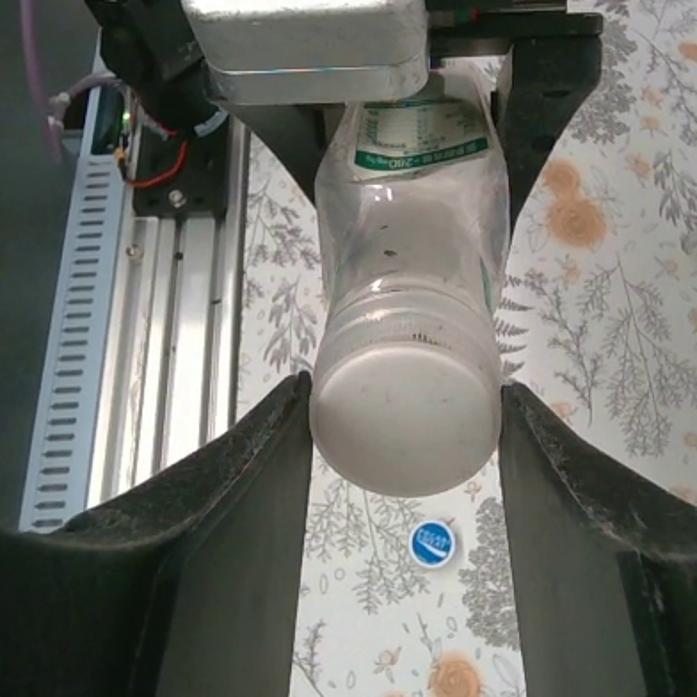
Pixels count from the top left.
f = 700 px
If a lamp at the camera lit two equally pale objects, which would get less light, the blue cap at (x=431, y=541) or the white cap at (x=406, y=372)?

The blue cap.

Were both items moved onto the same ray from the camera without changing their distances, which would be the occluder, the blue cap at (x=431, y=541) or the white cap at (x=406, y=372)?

The white cap.

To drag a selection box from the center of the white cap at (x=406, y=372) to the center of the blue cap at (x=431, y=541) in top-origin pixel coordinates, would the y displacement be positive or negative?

Positive.

